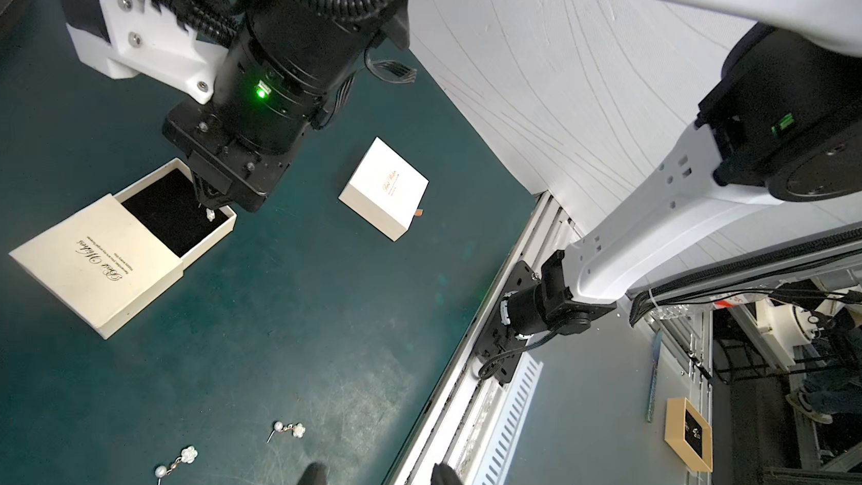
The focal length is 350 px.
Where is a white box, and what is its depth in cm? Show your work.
Location: (384, 190)
Edge pixels: (357, 167), (415, 211)
Size in pixels = sqrt((415 - 357)^2 + (211 - 167)^2) = 73 px
Actual size: about 8.9 cm
Distance = focal length * actual size / size in pixels = 350 * 8.9 / 73 = 42.7 cm
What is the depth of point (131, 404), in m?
0.281
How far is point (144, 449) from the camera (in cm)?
27.6
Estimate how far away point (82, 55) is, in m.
0.195
